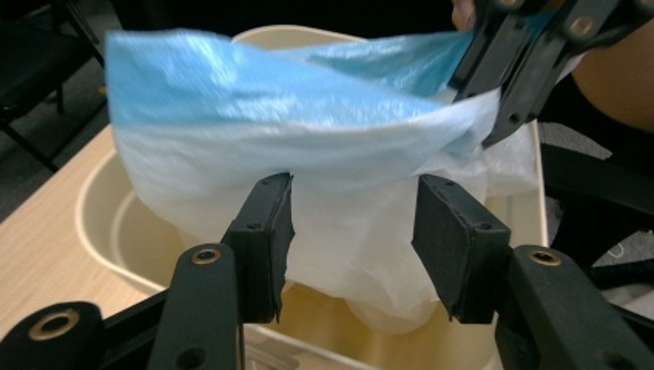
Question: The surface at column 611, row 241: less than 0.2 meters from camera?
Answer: no

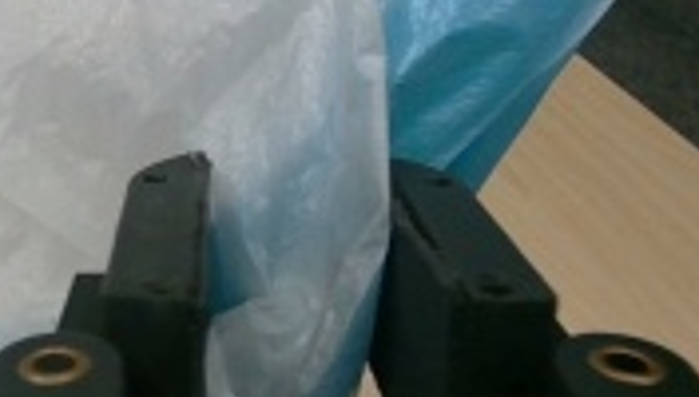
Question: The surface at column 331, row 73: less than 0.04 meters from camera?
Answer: no

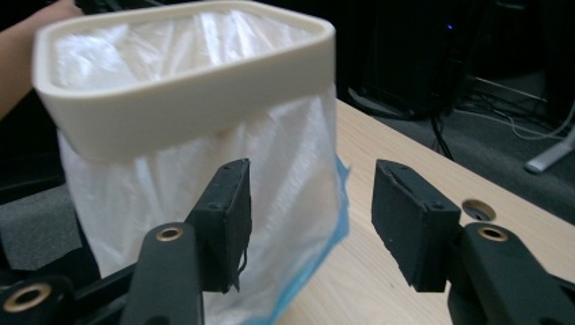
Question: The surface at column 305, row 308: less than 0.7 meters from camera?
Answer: yes

